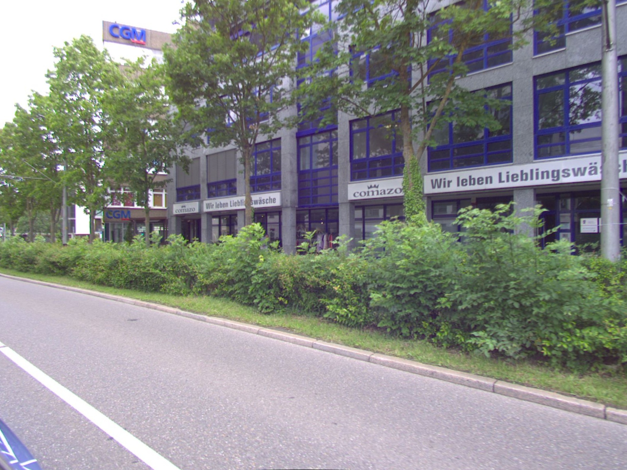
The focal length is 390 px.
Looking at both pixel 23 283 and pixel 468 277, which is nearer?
pixel 468 277

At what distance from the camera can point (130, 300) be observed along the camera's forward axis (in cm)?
946

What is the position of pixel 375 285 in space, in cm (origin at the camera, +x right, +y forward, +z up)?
(92, 584, -73)

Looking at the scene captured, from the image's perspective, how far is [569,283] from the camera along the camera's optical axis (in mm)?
4634

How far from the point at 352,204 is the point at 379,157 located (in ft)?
8.01

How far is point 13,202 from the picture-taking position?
40.4 metres

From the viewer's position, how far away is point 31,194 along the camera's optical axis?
3332 centimetres

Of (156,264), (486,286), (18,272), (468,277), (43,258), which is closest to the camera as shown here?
(486,286)

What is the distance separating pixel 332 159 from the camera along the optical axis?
19.5m

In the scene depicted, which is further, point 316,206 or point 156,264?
point 316,206

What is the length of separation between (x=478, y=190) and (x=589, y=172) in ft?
10.9

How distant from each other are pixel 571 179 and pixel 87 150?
1124 inches

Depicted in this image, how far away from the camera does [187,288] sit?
9.23 meters

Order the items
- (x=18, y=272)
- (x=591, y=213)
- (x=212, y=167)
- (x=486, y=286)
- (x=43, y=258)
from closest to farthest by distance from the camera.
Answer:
(x=486, y=286) < (x=591, y=213) < (x=43, y=258) < (x=18, y=272) < (x=212, y=167)

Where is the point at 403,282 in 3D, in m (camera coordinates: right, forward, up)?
(1.26, 5.52, -0.65)

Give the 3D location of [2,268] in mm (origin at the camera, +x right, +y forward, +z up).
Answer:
(-16537, 20485, -1715)

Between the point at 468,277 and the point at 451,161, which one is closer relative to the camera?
the point at 468,277

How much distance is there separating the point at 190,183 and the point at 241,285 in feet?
66.5

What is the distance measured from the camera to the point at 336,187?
19170 mm

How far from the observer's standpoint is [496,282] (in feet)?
15.7

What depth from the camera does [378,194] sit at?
16.8 m

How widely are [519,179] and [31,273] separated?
63.6ft

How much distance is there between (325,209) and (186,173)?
9.08m
